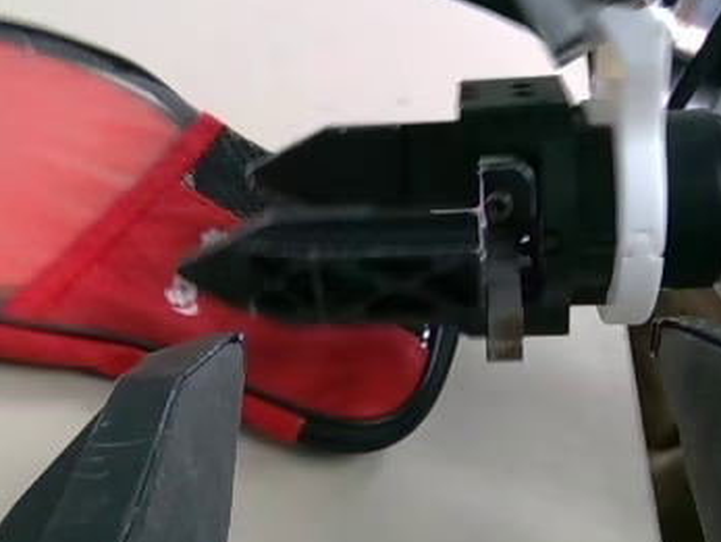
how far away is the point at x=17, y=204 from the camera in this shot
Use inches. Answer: 10.4 in or so.
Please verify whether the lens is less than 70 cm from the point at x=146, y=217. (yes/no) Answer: Yes
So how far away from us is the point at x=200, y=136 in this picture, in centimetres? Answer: 31.5 cm.
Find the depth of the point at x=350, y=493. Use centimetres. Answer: The point at x=350, y=493 sits about 22.4 cm away.
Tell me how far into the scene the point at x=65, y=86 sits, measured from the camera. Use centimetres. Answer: That's 32.6 cm.
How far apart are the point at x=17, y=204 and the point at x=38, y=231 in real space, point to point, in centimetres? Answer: Best guess: 1.5 cm.
